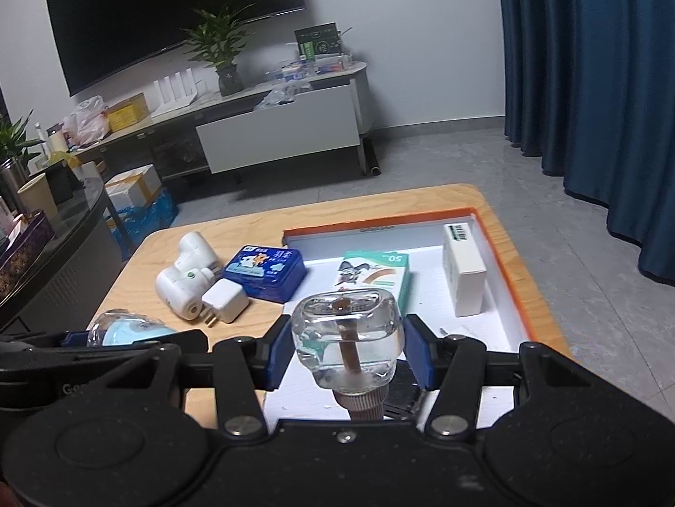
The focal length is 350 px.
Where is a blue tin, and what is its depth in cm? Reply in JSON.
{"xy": [271, 275], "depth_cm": 37.0}
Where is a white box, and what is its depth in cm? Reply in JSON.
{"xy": [463, 266], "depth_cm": 29.5}
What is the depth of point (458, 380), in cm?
7.3
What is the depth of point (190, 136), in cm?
136.7
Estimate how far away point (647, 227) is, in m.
0.735
